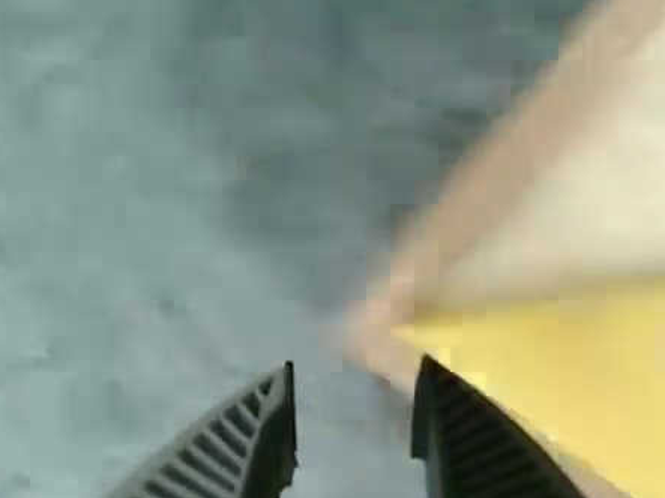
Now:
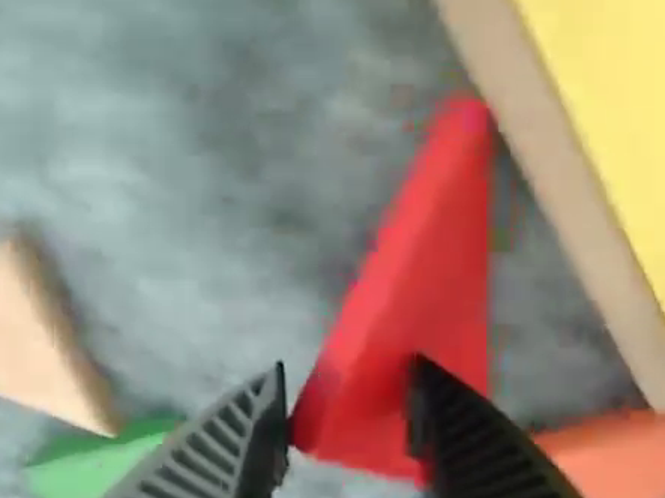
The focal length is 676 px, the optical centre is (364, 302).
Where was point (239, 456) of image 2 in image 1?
on the gripper
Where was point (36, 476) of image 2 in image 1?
out of view
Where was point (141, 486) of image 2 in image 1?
on the gripper
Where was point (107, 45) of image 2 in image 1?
out of view
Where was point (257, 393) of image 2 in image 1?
on the gripper
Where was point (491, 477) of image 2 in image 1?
on the gripper
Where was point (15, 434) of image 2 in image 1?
out of view
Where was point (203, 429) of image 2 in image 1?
on the gripper
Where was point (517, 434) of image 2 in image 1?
on the gripper
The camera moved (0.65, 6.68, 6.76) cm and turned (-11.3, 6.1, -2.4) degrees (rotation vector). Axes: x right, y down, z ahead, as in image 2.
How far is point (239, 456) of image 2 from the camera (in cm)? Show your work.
Match in image 1: it moves with the camera, so can't triangulate
Estimated depth ~ 9.8 cm
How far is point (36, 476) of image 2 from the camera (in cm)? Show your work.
Match in image 1: out of view, so can't triangulate
Estimated depth ~ 14.8 cm
